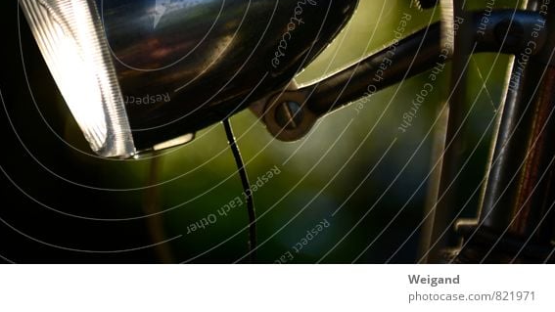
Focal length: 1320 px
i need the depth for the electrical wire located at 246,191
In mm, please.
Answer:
466
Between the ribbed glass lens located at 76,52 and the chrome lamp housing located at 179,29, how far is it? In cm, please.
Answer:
4.2
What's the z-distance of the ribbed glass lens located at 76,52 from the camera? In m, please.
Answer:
0.425
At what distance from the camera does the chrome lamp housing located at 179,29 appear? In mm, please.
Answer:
400
